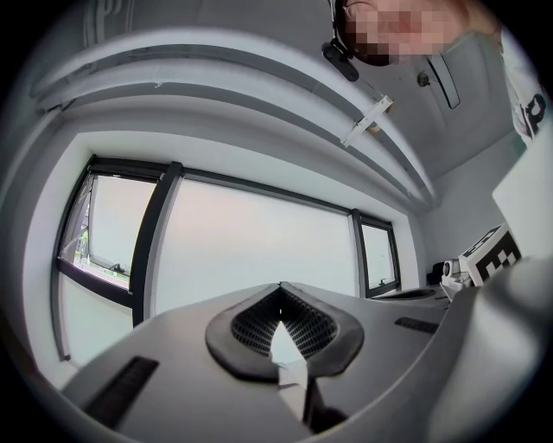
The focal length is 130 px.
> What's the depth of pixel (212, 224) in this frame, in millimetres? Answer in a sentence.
The distance between the lens and pixel (212, 224) is 795 mm.
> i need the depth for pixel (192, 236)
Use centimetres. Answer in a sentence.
The distance from the camera to pixel (192, 236) is 72.0 cm.
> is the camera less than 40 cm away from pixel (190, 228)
no
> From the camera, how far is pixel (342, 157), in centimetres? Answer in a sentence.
Looking through the camera, pixel (342, 157) is about 96.1 cm away.
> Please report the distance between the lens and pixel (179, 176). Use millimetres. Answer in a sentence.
From the lens, pixel (179, 176) is about 755 mm away.
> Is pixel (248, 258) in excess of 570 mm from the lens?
yes
